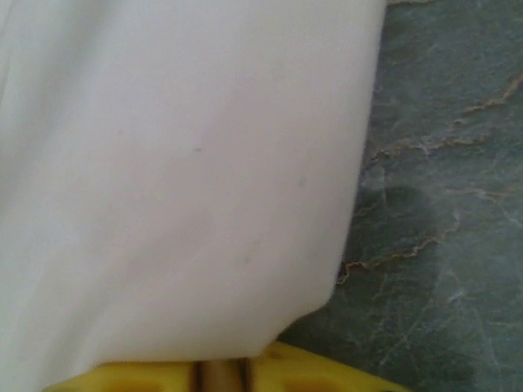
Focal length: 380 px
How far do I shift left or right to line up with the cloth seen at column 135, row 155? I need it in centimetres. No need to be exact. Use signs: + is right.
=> -2
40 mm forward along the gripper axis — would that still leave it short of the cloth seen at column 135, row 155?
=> no
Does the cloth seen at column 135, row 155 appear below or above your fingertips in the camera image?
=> above
